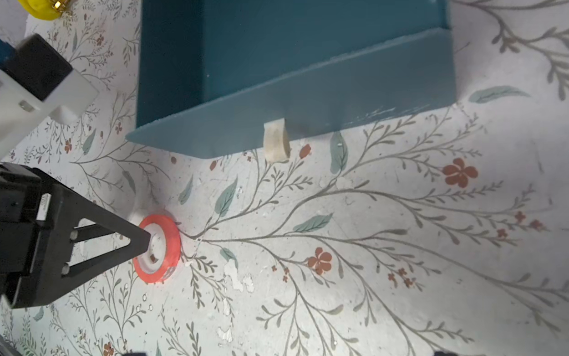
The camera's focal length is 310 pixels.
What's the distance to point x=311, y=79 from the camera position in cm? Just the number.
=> 13.8
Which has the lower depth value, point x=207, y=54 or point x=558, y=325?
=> point x=558, y=325
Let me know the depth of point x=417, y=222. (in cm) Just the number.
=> 16.2
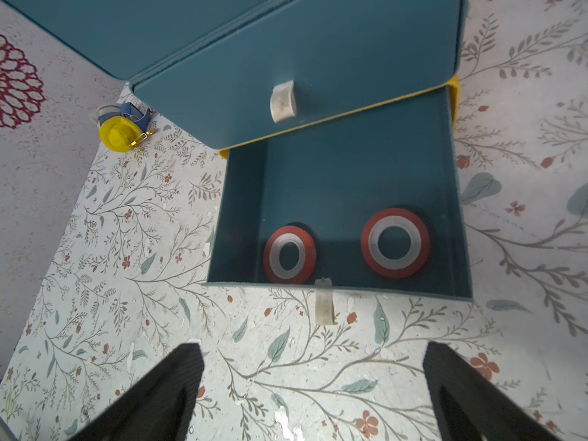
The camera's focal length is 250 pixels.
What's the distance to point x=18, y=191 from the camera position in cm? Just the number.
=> 53.7
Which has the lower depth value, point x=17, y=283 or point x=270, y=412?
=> point x=270, y=412
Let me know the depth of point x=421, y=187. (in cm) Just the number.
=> 20.5
